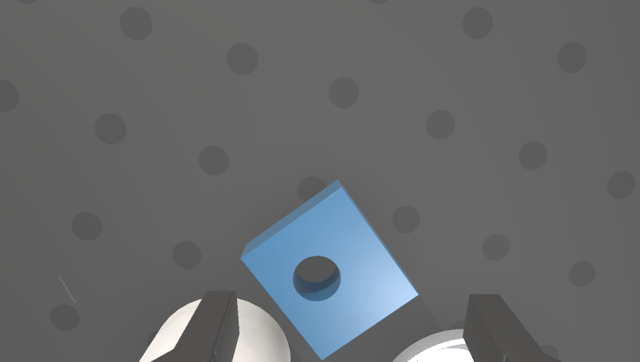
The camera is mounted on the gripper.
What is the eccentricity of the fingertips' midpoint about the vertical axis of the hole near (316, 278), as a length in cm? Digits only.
2.5
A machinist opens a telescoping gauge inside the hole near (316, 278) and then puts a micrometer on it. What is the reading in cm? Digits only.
2.4
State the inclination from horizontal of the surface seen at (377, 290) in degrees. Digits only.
0
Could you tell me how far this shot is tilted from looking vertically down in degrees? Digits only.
10
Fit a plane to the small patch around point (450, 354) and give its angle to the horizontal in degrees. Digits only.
0
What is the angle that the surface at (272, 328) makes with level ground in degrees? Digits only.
90
